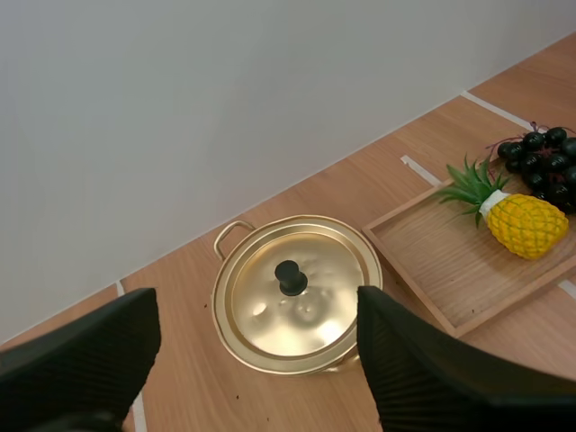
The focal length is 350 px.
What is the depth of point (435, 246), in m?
0.401
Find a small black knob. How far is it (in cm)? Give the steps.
Location: (292, 281)
Edge pixels: (282, 262), (298, 294)
Size in the image = √((298 - 282)² + (294 - 262)²) = 36 px
Physical size ≈ 3.4 cm
Distance = focal length · physical size / size in the image = 350 · 3.4 / 36 = 33.1 cm
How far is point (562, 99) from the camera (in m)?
0.506
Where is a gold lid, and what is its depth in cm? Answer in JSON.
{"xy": [284, 301], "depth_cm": 32.9}
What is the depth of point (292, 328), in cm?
31.6
